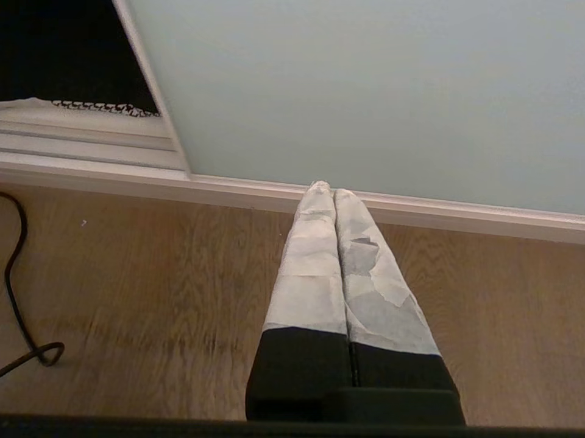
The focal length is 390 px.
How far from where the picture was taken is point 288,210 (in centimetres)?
81.3

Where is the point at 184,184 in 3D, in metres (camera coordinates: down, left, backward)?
(-0.069, 0.212, -0.770)

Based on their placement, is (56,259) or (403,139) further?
(56,259)

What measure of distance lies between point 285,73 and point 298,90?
32 mm

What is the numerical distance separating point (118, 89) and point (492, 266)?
32.27 inches

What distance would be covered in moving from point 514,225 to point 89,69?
0.901m

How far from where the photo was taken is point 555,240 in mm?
822

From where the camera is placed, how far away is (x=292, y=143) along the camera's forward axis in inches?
24.84

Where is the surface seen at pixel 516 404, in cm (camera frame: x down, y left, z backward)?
(33.1, -39.8, -68.3)

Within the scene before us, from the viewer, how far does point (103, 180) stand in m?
0.792

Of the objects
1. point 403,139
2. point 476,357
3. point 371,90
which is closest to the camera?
point 371,90

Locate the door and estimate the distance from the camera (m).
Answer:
[390, 91], 0.507 m

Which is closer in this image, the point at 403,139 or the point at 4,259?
the point at 403,139

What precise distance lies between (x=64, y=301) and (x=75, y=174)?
248 millimetres

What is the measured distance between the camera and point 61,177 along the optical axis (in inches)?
31.42

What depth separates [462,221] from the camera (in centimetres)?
79.8

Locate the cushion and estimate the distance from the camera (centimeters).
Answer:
(55, 55), 76.5 centimeters

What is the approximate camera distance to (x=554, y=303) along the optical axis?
0.765 metres

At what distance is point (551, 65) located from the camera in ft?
1.506
